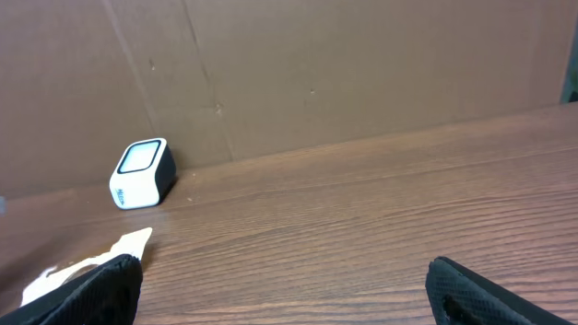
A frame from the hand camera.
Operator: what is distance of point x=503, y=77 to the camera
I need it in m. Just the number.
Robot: 0.561
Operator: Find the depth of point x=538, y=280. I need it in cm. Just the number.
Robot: 27.1
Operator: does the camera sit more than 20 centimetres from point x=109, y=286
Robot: Nope.
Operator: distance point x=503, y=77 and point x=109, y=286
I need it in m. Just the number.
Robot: 0.689
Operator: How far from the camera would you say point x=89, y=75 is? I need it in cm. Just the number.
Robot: 58.6
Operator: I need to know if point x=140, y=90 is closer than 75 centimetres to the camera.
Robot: Yep.
